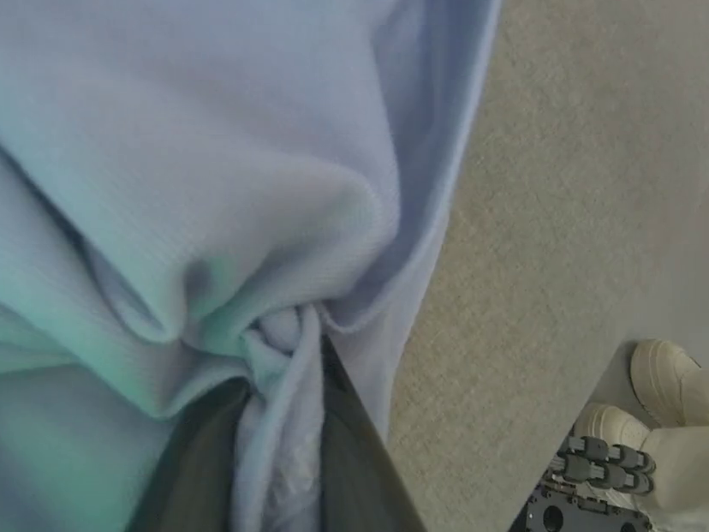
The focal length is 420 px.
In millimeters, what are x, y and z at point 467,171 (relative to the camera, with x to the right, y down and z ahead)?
(43, -37, 174)

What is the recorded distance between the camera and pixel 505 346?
174mm

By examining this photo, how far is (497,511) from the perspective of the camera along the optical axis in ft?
0.550

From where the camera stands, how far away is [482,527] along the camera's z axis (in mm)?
163

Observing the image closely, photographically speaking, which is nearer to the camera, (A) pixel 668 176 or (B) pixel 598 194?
(B) pixel 598 194

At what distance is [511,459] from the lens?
0.568 feet

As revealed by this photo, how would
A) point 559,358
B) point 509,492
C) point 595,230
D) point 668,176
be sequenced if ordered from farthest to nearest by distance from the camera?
1. point 668,176
2. point 595,230
3. point 559,358
4. point 509,492

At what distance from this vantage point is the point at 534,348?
0.602ft

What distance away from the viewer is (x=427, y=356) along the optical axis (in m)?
0.151

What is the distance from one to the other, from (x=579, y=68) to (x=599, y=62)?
0.82 inches

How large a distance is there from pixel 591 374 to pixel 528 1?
7.16 inches

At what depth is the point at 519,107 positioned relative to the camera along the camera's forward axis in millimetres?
199

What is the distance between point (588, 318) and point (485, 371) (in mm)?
70

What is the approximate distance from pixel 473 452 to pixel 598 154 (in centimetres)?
15.8

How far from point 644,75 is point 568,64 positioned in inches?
2.68

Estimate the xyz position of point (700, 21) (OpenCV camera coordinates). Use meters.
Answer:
(0.241, -0.171, 0.320)

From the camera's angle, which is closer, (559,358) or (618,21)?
(559,358)

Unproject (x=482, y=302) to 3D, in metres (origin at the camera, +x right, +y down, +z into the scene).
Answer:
(0.048, 0.014, 0.169)

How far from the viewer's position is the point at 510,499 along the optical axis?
0.172m

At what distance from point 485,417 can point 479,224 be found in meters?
0.073

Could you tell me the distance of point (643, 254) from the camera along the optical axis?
0.237 meters

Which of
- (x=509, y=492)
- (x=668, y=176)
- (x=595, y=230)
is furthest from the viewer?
(x=668, y=176)

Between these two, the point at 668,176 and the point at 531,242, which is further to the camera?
the point at 668,176
